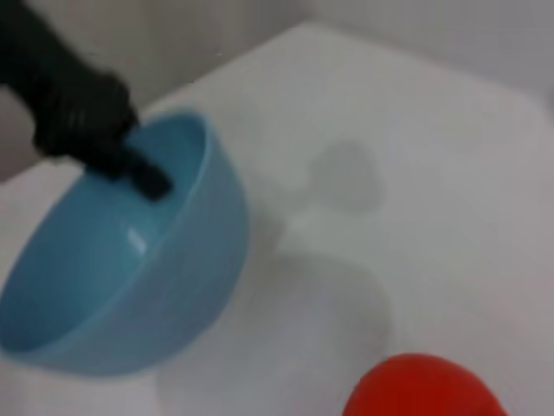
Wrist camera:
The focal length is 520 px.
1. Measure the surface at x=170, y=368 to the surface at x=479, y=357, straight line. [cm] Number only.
19.7
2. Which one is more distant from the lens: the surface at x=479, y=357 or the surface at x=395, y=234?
surface at x=395, y=234
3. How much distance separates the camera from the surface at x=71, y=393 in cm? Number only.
37.1
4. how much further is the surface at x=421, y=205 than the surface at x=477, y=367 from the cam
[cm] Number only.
10.0
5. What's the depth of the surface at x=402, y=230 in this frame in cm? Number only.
39.0
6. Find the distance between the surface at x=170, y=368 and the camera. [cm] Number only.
35.4
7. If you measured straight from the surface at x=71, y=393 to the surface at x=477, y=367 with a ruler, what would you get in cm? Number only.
27.1
